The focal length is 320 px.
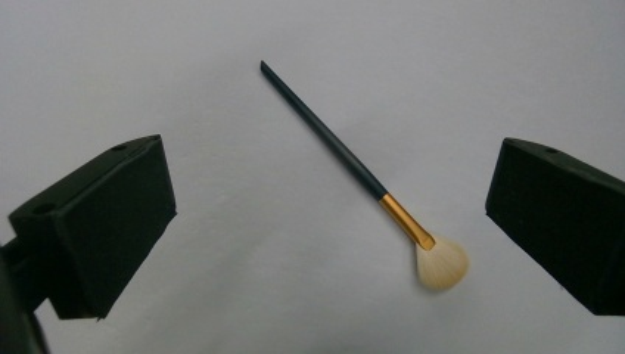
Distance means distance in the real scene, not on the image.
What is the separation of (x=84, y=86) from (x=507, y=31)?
0.902ft

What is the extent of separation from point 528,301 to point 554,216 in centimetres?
12.3

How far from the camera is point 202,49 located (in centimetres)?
19.6

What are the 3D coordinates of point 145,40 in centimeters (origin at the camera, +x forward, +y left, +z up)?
(19.4, 10.2, 8.4)

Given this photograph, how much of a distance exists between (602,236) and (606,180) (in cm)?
1.1

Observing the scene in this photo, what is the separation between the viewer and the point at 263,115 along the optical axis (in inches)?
7.32

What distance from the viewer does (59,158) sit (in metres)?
0.166

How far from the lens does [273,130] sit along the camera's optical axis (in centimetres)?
18.4

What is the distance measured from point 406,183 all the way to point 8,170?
208mm

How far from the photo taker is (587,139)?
201 mm

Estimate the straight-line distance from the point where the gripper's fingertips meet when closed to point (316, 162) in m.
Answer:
0.072

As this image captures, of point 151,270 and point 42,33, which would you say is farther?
point 42,33

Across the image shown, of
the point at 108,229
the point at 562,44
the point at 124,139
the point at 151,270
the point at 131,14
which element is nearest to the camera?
the point at 108,229

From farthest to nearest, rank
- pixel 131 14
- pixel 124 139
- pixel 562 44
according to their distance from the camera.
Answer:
pixel 562 44 > pixel 131 14 > pixel 124 139

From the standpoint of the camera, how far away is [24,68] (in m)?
0.180

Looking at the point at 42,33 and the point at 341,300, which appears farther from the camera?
the point at 42,33

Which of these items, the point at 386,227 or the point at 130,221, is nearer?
the point at 130,221

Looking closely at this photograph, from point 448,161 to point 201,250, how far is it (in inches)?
5.73

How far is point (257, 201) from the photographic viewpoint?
16.9 cm

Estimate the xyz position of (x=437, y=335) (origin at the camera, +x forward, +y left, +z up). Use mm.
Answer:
(156, -61, -78)

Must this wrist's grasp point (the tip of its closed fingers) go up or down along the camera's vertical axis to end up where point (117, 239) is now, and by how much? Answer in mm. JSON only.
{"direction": "down", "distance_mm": 18}

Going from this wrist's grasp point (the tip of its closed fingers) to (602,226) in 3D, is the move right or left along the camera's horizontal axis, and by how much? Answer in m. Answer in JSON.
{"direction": "right", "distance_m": 0.053}

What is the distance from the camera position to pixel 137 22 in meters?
0.197

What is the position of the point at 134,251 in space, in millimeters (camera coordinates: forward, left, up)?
(74, 41, -17)

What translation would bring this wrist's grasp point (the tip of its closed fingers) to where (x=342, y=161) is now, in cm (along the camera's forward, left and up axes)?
(7.4, -1.2, 0.4)

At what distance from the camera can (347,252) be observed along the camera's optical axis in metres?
0.165
